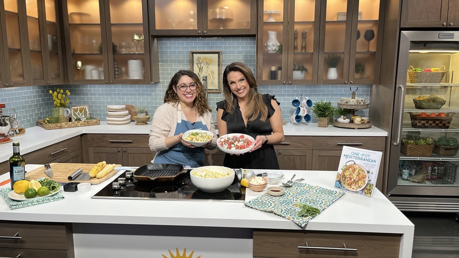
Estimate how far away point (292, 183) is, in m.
2.061
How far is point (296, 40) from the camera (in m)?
4.215
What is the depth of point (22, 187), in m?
1.837
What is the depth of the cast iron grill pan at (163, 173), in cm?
219.3
